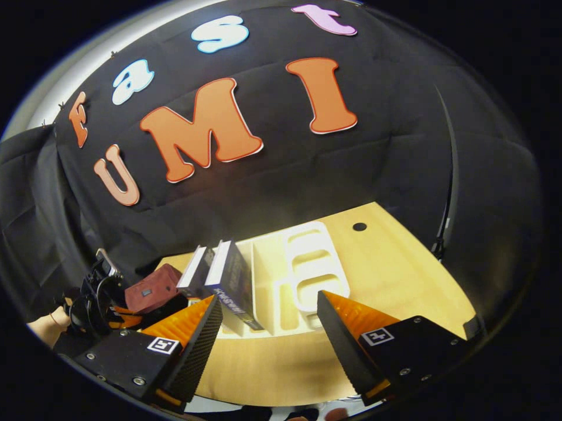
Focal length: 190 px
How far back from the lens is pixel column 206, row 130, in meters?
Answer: 0.509 meters
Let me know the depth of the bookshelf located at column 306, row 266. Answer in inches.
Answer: 15.0 inches
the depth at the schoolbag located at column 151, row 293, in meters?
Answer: 0.464 meters
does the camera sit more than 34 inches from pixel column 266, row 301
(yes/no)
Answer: no
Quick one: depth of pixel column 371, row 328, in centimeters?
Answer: 7.9 centimeters
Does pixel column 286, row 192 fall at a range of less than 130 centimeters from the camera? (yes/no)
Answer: yes
